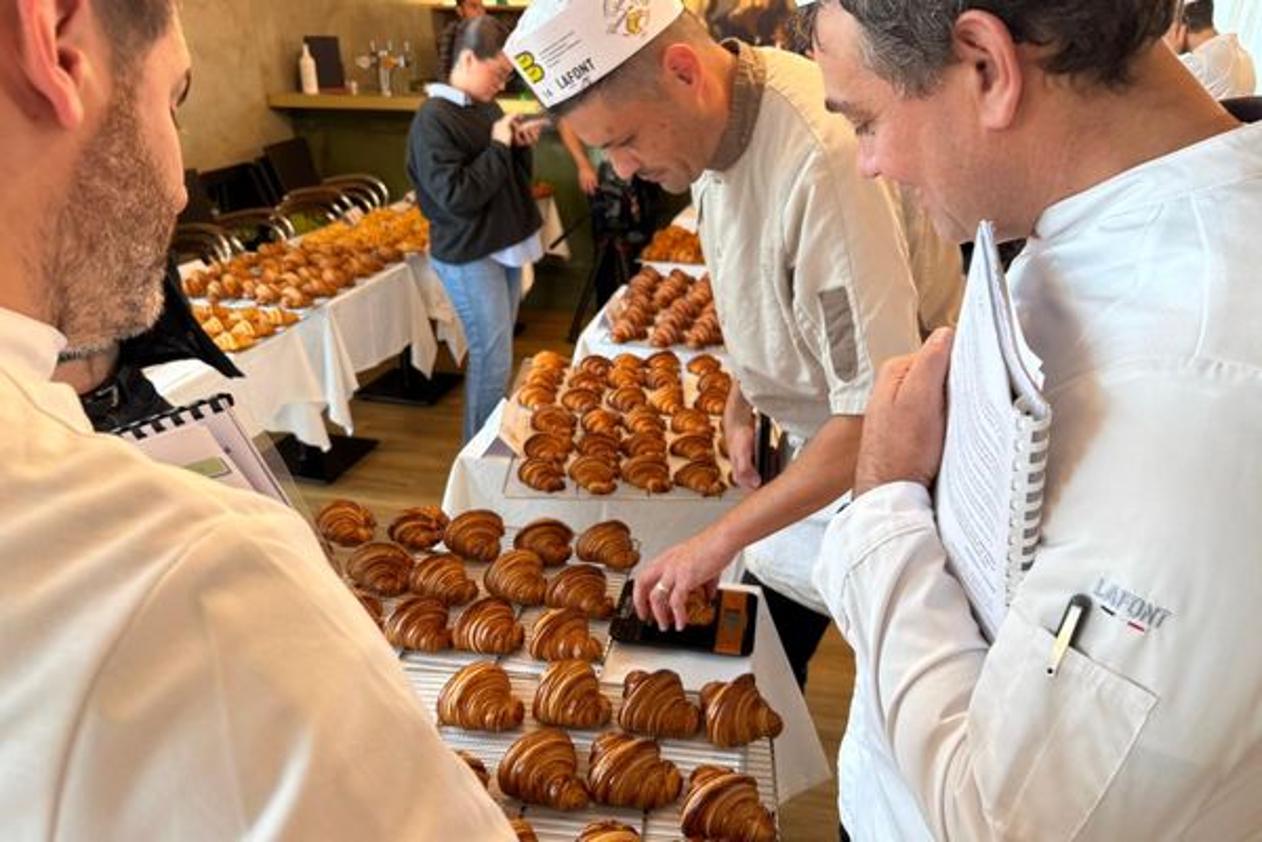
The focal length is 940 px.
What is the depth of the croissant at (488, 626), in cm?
175.5
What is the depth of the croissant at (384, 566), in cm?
195.1
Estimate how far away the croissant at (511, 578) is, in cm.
191.7
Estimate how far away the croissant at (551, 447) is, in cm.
255.7
